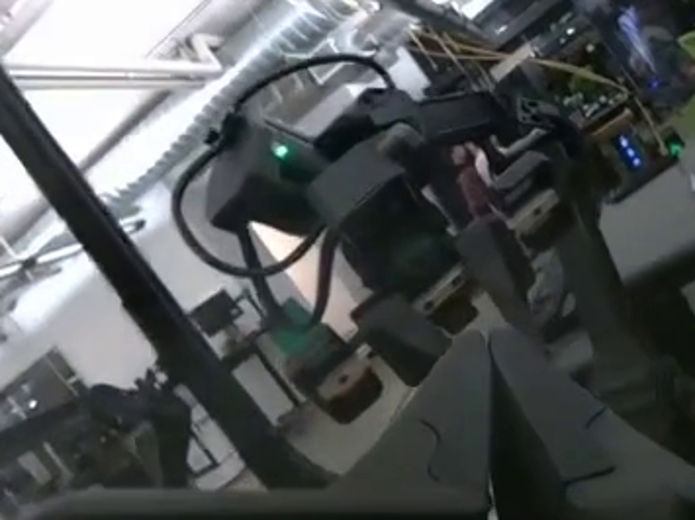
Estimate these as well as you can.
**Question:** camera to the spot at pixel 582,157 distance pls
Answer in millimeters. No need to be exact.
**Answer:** I'd say 609 mm.

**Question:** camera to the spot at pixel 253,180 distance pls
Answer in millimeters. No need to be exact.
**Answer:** I'd say 362 mm.

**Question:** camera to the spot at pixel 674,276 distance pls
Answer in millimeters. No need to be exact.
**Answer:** I'd say 750 mm.

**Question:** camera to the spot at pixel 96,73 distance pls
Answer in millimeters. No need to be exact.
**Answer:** I'd say 3561 mm.

